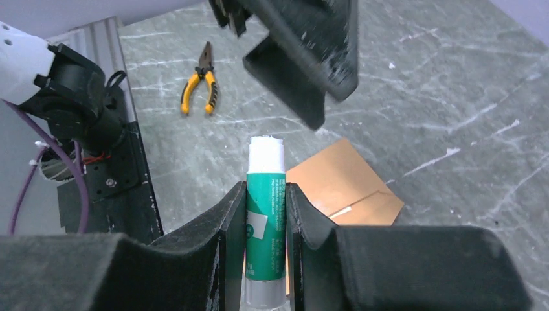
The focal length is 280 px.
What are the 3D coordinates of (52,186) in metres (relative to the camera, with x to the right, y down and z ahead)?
(-0.332, 0.048, 0.406)

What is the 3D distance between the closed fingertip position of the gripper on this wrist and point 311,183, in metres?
0.249

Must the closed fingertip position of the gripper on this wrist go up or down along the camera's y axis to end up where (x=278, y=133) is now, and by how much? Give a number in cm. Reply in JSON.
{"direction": "up", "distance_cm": 5.1}

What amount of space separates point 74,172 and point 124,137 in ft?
0.290

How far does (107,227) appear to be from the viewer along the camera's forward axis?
1.223 ft

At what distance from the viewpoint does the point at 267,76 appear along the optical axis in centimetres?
20.8

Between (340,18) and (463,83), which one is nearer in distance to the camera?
(340,18)

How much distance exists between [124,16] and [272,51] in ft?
1.746

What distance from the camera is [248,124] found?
445 mm

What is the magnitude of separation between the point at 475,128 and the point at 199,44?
1.625ft

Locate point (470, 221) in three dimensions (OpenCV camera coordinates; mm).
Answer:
(248, 87, 362)

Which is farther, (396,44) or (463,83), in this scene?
(396,44)

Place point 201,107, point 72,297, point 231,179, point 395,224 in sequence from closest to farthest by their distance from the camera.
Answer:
point 72,297 < point 395,224 < point 231,179 < point 201,107

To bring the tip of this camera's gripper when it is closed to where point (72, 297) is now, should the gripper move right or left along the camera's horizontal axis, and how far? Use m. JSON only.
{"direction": "left", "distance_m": 0.016}

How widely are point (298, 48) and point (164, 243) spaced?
0.088 m

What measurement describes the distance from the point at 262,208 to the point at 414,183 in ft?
1.071

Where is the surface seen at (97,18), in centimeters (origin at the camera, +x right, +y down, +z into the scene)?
(-37.1, -27.6, 56.5)

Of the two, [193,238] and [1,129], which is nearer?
[193,238]

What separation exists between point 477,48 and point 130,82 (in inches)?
24.58

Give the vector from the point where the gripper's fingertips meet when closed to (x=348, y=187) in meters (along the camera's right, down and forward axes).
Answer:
(0.101, 0.027, 0.238)

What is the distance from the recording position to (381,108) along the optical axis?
0.448 m

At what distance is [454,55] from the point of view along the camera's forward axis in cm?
49.3

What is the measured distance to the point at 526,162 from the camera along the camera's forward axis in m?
0.396

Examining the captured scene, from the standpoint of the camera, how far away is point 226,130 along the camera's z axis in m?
0.442

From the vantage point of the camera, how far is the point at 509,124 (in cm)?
42.5

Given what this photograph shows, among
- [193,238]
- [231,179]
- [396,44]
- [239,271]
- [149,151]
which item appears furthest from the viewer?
[396,44]

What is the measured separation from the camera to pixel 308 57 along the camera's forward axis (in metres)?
0.117
